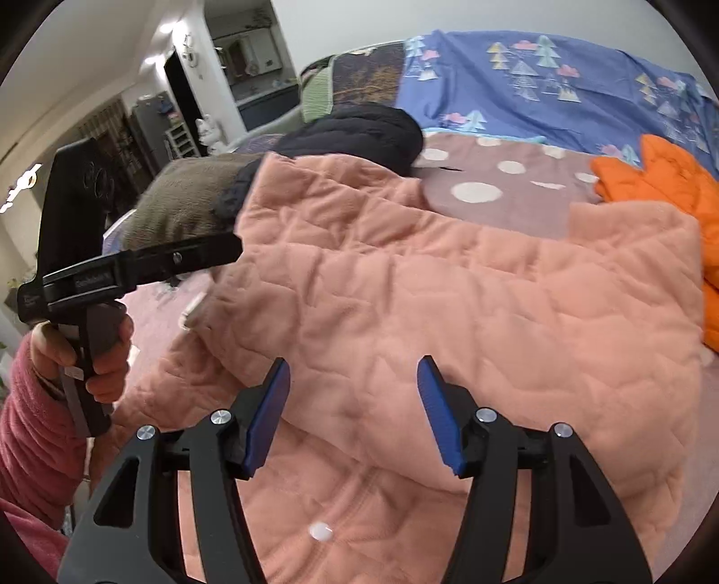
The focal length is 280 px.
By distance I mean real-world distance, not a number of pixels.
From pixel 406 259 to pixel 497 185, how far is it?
282 mm

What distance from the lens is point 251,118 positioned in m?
2.50

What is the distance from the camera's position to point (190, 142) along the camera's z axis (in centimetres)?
311.8

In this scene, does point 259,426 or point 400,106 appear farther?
point 400,106

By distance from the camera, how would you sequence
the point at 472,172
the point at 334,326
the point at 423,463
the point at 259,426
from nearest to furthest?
the point at 259,426, the point at 423,463, the point at 334,326, the point at 472,172

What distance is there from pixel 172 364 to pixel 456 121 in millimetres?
1087

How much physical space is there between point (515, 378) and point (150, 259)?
19.1 cm

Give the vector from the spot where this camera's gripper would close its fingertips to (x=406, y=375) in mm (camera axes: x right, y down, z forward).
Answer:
(25, 6, 9)

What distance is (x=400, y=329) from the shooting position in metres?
0.16

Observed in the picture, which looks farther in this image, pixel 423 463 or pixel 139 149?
pixel 139 149

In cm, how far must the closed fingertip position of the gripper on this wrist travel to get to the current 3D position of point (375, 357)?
2.4

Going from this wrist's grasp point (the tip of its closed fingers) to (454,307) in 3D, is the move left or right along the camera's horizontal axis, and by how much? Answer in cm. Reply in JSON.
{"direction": "right", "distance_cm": 5.5}

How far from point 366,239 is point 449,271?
105 mm

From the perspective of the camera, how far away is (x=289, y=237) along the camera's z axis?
25.0cm

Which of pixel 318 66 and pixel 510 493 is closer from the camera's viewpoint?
pixel 510 493

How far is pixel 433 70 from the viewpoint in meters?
0.82

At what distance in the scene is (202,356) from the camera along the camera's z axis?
217 mm

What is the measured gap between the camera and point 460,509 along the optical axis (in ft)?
0.36

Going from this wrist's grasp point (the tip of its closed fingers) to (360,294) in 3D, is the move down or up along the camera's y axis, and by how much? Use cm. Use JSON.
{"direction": "up", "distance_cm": 3.6}

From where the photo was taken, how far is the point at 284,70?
2832mm

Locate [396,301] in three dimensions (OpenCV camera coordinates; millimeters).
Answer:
(25, 5, 168)

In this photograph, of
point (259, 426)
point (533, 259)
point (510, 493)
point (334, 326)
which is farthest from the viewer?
point (533, 259)

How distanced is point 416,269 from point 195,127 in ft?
13.63

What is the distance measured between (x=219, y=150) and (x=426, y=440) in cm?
353.0

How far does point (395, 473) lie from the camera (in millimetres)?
137

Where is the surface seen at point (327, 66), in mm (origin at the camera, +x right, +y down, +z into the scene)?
(-153, -1236, 1133)

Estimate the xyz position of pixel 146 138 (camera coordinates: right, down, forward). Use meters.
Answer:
(-3.101, -2.304, 2.736)
